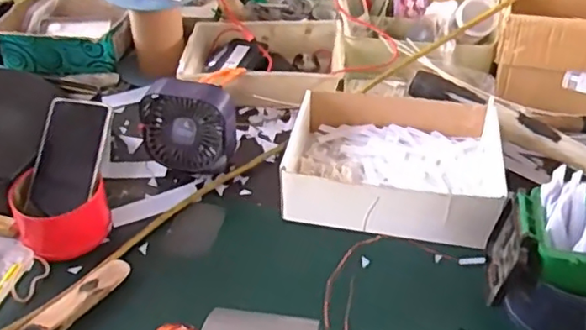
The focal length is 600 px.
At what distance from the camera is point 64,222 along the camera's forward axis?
63.5 centimetres

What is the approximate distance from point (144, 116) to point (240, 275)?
231 millimetres

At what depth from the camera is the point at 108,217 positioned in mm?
694

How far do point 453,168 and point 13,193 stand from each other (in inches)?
19.95

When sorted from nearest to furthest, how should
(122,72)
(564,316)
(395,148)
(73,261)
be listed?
(564,316)
(73,261)
(395,148)
(122,72)

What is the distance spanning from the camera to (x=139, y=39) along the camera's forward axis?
0.927 metres

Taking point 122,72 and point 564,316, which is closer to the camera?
point 564,316

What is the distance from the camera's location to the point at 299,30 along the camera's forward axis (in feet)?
3.149

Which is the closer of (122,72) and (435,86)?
(435,86)

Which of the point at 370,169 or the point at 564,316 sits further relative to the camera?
the point at 370,169

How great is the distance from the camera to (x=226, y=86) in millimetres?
833

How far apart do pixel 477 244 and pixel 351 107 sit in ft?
0.845

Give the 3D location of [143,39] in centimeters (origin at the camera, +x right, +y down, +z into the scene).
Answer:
(-23.8, -20.0, 92.5)

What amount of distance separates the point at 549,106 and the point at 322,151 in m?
0.332

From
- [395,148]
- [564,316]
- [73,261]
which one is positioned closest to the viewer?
[564,316]

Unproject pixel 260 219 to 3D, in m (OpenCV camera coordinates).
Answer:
(-0.040, 0.066, 0.726)

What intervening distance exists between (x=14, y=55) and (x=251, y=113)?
1.323 ft

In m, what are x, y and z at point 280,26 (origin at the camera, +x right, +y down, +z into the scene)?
(-0.021, -0.225, 0.952)

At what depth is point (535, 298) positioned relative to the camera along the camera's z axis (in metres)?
0.569

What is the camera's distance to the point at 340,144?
2.514 ft

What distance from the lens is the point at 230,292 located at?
2.280 ft

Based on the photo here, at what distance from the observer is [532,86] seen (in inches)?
32.67

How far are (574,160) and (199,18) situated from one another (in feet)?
1.909
